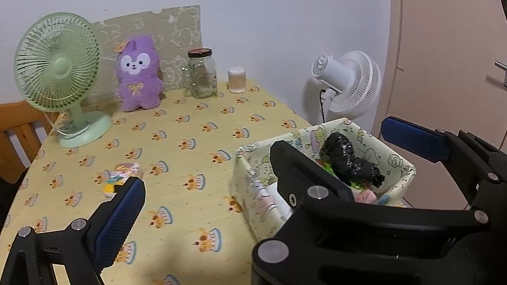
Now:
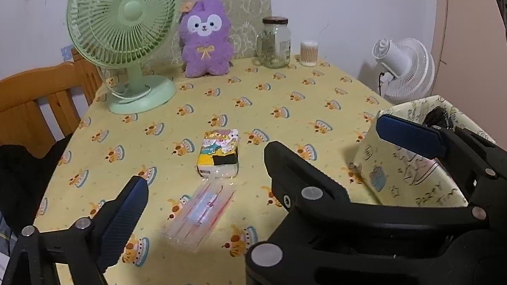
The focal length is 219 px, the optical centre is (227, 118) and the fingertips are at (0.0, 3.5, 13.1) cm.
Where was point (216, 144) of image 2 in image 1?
[119, 176]
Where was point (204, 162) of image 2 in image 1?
[108, 190]
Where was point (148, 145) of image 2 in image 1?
[79, 175]
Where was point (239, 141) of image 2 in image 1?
[141, 172]
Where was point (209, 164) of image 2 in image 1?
[110, 192]
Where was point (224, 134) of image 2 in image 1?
[127, 167]
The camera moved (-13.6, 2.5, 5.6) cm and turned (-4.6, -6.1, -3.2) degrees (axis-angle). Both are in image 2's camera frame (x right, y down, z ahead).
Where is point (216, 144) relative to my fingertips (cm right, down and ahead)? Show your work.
Match in image 1: (119, 176)
Lens distortion: too large to triangulate
Depth by eye ≈ 29.6 cm
Right of the camera = (x − centre x) × depth / focal length = (216 − 227) × 29.6 / 219 = -1.5 cm
Down from the camera = (y − centre y) × depth / focal length = (144 − 118) × 29.6 / 219 = 3.5 cm
Offset = (right, down, depth) − fingertips = (-1.5, 3.5, 29.6) − (0.0, 3.5, 13.1) = (-1.5, 0.0, 16.5) cm
Would closing now pinch that exact spot? no
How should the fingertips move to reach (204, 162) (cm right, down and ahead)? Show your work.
Match in image 1: (108, 190)
Lens distortion: too large to triangulate
Depth by eye ≈ 27.1 cm
Right of the camera ≈ -3.0 cm
Down from the camera ≈ 5.5 cm
Offset = (right, down, depth) − fingertips = (-3.0, 5.5, 27.1) − (0.0, 3.5, 13.1) = (-3.0, 2.0, 14.0) cm
Would closing now pinch that exact spot? no
